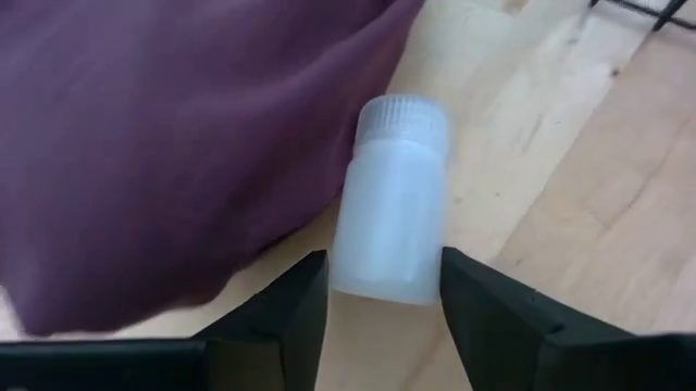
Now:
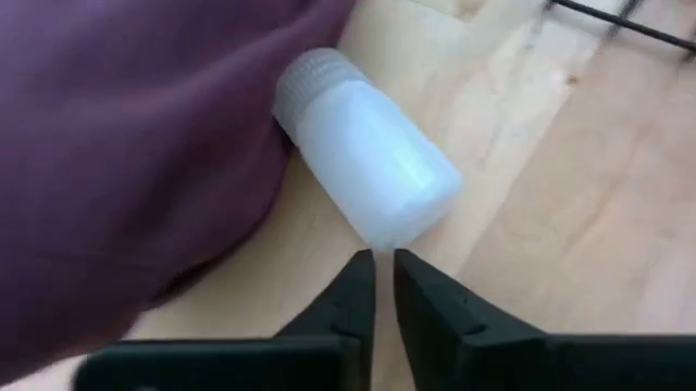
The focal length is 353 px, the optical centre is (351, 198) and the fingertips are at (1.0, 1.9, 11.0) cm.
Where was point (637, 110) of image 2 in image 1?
[680, 103]
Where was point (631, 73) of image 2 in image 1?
[675, 67]
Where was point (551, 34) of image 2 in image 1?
[596, 28]
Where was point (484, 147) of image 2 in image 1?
[527, 133]
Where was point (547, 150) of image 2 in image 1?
[588, 139]
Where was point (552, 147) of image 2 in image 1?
[593, 135]
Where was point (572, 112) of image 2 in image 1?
[614, 102]
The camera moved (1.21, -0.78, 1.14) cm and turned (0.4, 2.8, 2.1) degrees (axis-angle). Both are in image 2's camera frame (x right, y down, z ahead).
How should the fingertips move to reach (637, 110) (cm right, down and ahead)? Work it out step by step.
In image 1: (680, 103)
Lens distortion: small
With the camera's turn undone = (680, 103) rotated by (-0.4, -2.8, -2.1) degrees = (645, 98)
Disparity in y = 98 − 110 = -12 px
Pixels from centre = 98 − 198 = -100 px
Depth = (focal length × move down − pixels from centre × move ahead) ÷ disparity = (353 × (-0.78) − (-100) × 1.14) ÷ (-12) = (-275.34 − (-114)) ÷ (-12) = -161.34 ÷ (-12) = 13.4 cm
Right of the camera ≈ 11.0 cm
Down from the camera ≈ -3.4 cm
Offset = (right, down, depth) − fingertips = (11.0, -3.4, 13.4) − (1.0, 1.9, 11.0) = (10.0, -5.3, 2.4) cm
Between the fingers? no
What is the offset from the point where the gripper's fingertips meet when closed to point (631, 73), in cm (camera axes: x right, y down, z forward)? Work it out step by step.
In image 1: (675, 67)
Lens distortion: small
With the camera's turn undone = (675, 67) rotated by (-0.4, -2.8, -2.1) degrees = (639, 64)
Disparity in y = 64 − 73 = -9 px, too small to triangulate
Depth ≈ 13.1 cm
Right of the camera = (x − centre x) × depth ÷ focal length = (631 − 351) × 13.1 ÷ 353 = 10.4 cm
Down from the camera = (y − centre y) × depth ÷ focal length = (73 − 198) × 13.1 ÷ 353 = -4.6 cm
Offset = (right, down, depth) − fingertips = (10.4, -4.6, 13.1) − (1.0, 1.9, 11.0) = (9.4, -6.5, 2.1) cm
Between the fingers? no
